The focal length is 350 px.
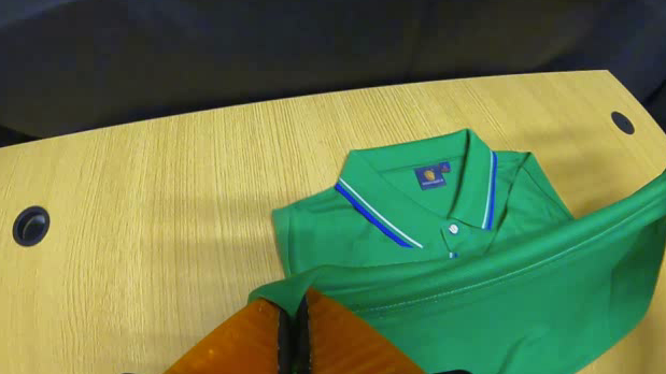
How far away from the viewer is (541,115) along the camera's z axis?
463 millimetres

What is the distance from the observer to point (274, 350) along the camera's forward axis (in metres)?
0.100

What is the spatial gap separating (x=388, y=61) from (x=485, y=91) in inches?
8.25

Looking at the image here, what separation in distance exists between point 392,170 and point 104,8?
1.111 ft

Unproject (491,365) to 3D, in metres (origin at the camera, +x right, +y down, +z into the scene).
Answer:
(0.139, 0.177, 0.237)

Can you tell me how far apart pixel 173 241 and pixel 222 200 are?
0.229 ft

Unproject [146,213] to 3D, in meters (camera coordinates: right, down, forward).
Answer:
(-0.192, 0.035, 0.320)

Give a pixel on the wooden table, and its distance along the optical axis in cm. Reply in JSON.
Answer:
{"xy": [128, 234], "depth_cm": 30.3}

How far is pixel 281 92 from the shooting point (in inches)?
14.32

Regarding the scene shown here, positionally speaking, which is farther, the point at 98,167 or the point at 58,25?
the point at 98,167

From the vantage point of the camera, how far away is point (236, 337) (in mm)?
107

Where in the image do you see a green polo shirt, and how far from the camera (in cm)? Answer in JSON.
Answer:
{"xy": [472, 277], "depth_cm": 28.3}

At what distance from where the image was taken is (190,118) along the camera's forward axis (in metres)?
0.394

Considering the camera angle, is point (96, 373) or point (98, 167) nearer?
point (96, 373)

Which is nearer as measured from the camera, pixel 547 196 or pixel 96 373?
pixel 96 373

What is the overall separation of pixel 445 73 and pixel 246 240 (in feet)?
1.054

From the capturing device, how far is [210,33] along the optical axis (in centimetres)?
27.3

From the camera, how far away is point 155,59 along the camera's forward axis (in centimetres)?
27.9

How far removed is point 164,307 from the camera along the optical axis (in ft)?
0.877
